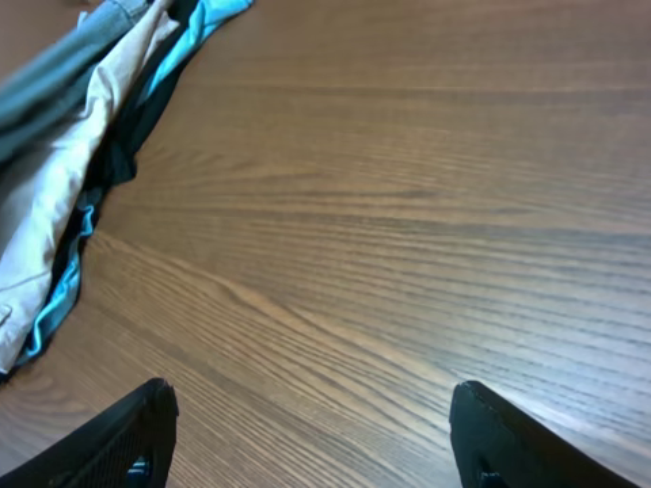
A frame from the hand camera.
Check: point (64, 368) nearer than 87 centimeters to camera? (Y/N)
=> Y.
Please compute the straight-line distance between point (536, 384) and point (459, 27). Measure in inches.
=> approx 12.1 inches
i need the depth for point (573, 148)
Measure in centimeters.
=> About 31.1 centimeters from the camera.
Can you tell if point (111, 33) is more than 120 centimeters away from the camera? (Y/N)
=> N.
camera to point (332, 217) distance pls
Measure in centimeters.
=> Roughly 37.7 centimeters.
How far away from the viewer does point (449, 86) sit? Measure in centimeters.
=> 37.7 centimeters or so.
